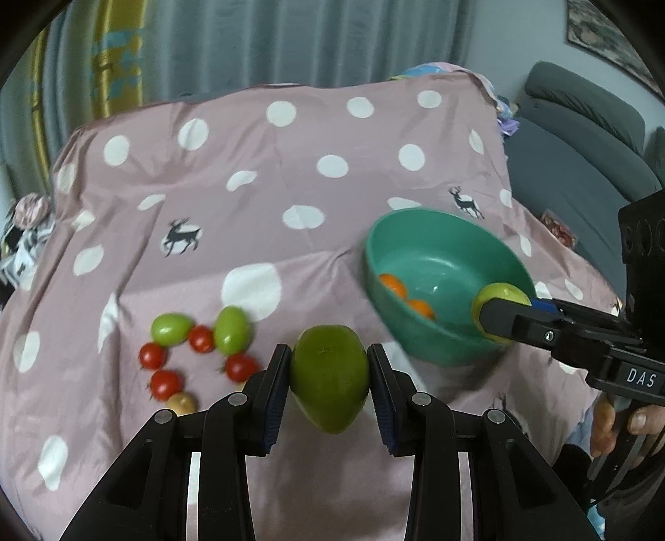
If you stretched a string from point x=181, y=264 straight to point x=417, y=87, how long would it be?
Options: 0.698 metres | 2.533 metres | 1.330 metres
0.698 metres

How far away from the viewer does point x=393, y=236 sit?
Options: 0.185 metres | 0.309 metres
0.309 metres

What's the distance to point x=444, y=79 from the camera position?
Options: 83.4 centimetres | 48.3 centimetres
48.3 centimetres

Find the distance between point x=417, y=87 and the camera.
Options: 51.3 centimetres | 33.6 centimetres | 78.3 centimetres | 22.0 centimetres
51.3 centimetres

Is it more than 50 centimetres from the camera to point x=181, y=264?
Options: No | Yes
No

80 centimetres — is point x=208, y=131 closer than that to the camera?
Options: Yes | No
Yes

